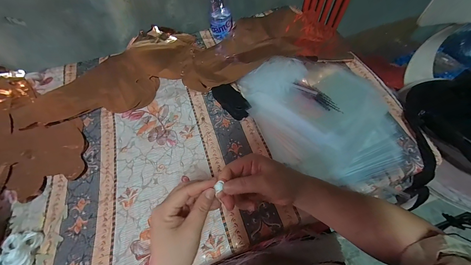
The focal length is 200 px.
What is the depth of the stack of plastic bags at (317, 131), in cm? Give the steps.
Edge pixels: (238, 81), (399, 162)
Real span ≈ 40.1 cm
Span in pixels = √((399 - 238)² + (162 - 81)²) = 180 px
Distance from the camera = focal length · real span / span in pixels = 200 · 40.1 / 180 = 44.6 cm
